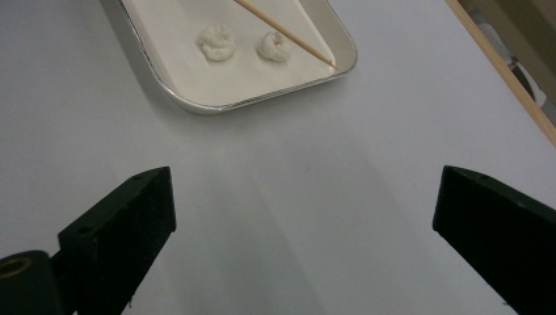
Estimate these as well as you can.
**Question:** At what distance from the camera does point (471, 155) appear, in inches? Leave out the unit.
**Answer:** 10.0

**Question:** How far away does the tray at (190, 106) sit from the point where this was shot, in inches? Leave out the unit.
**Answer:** 5.8

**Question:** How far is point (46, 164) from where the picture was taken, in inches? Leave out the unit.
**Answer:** 5.0

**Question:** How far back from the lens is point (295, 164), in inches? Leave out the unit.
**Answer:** 7.0

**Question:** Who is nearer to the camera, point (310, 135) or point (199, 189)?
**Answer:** point (199, 189)

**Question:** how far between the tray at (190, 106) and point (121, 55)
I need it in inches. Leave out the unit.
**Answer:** 2.2

